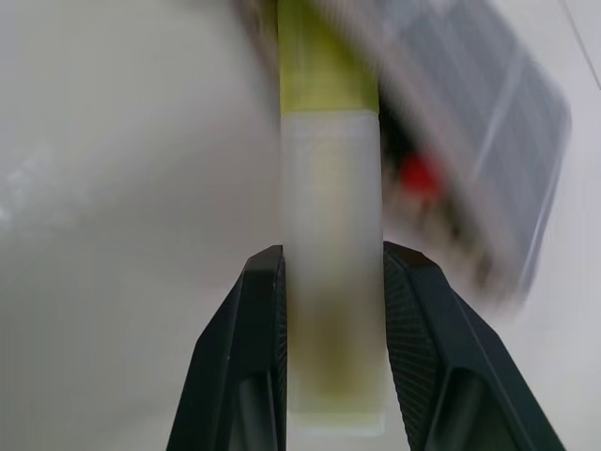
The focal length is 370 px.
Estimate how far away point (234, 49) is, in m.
0.135
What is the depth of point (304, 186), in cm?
8.9
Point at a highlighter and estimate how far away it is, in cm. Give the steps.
Position in the image: (328, 235)
Edges: (283, 219), (381, 216)
Apparent span = sqrt((381 - 283)^2 + (219 - 216)^2) = 98 px
Real span ≈ 2.3 cm
Distance = focal length * real span / apparent span = 370 * 2.3 / 98 = 8.7 cm
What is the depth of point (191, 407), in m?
0.056
